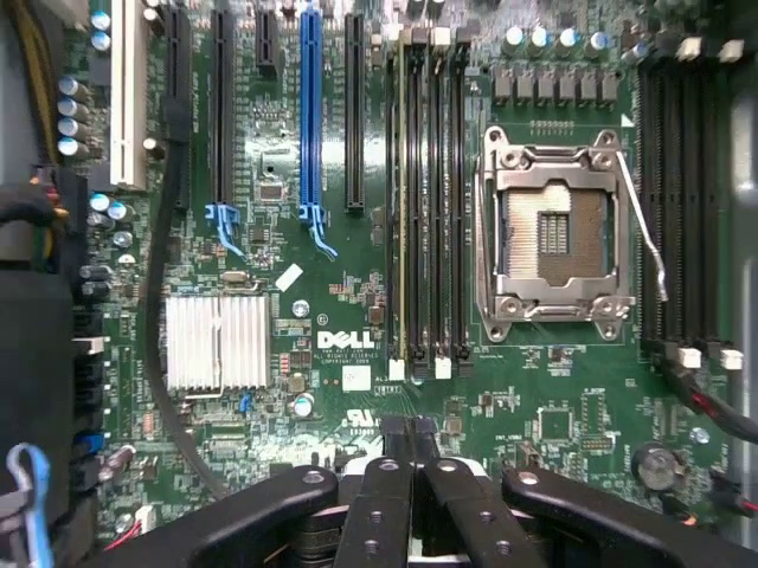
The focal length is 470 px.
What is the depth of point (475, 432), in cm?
22.3
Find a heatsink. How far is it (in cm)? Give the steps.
Location: (217, 334)
Edge pixels: (167, 346), (268, 344)
Span in the image = √((268 − 167)² + (346 − 344)²) = 101 px
Actual span ≈ 4.5 cm
Depth = focal length × actual span ÷ span in the image = 470 × 4.5 ÷ 101 = 20.9 cm
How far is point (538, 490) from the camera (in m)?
0.10
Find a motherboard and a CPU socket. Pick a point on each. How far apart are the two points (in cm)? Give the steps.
Motherboard: pixel (411, 233), depth ≈ 22.0 cm
CPU socket: pixel (551, 204), depth ≈ 22.2 cm
Difference in the image plane ≈ 6.9 cm
Depth difference = 22.2 − 22.0 = 0.2 cm
Straight-line distance = √(difference in the image plane² + depth difference²) = √(6.9² + 0.2²) = 6.9 cm
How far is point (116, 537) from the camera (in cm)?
21.6
